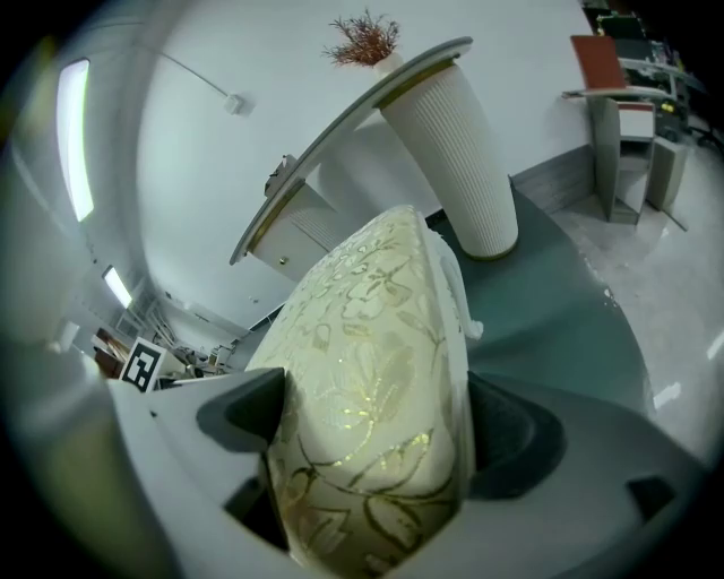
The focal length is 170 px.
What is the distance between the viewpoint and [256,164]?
0.772 meters

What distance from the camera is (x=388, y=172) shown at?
2.696 feet

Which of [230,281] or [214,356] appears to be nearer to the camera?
[230,281]

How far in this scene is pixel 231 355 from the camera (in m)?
3.547

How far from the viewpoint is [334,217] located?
0.696 meters

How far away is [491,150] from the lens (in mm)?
357

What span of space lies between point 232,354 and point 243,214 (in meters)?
4.097

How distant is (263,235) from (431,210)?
937 millimetres

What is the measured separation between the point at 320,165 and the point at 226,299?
7.164 feet

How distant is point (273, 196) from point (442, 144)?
50.9cm

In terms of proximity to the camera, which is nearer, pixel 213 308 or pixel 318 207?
pixel 318 207

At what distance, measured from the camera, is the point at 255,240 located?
55.8 centimetres

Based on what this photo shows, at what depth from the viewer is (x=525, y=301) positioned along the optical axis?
484 millimetres

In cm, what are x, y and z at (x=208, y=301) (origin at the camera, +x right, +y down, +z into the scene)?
(-243.5, 21.2, 206.2)

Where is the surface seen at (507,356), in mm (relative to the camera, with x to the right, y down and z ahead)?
(467, 231, 449)

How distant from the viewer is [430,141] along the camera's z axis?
15.11 inches

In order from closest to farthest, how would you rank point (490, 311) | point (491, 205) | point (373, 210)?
1. point (491, 205)
2. point (490, 311)
3. point (373, 210)
